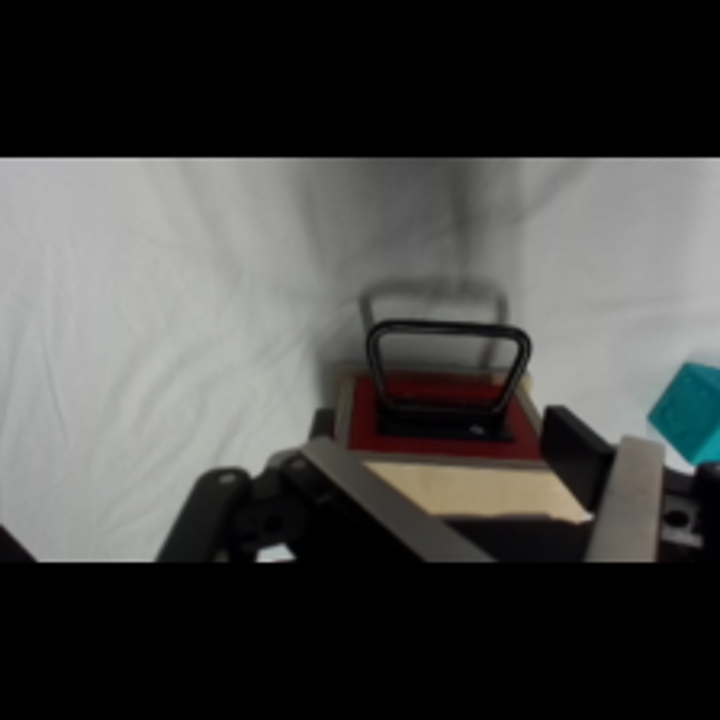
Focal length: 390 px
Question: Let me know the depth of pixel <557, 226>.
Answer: 251 millimetres

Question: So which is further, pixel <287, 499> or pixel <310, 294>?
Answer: pixel <310, 294>

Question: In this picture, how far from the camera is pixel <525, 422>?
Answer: 258 millimetres

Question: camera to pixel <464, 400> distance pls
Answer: 277 millimetres

